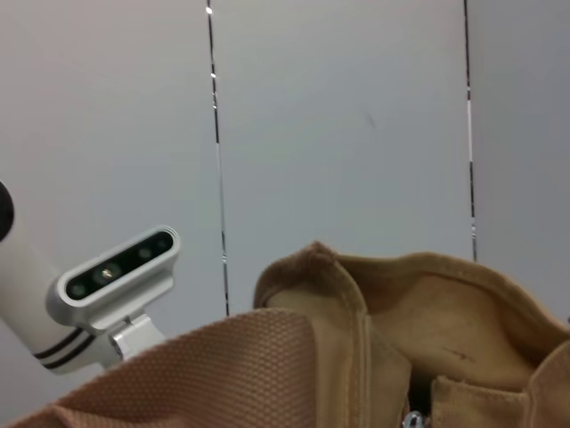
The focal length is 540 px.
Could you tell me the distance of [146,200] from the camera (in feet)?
2.525

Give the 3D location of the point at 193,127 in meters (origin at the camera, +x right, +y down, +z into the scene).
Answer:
(-0.140, -0.127, 0.775)

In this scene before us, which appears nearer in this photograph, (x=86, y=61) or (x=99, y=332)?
(x=99, y=332)

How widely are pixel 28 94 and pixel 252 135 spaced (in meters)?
0.307

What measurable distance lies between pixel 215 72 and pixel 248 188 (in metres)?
0.173

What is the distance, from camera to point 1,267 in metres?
0.363

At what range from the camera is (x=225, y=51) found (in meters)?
0.776

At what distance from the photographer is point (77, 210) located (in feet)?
2.476

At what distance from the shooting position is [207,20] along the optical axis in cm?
76.9

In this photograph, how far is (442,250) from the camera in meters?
0.854

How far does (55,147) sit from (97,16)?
0.617ft

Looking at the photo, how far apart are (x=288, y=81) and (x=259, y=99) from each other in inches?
1.97

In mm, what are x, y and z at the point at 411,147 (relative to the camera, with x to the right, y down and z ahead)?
(186, -105, 834)

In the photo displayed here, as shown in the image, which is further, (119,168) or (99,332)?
(119,168)

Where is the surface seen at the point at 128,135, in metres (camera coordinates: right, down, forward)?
(-0.228, -0.113, 0.760)

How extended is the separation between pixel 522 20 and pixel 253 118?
1.263 feet

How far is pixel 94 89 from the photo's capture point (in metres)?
0.749

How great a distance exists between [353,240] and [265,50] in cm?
31.1

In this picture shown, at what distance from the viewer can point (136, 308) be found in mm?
331

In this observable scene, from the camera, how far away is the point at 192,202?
2.564ft
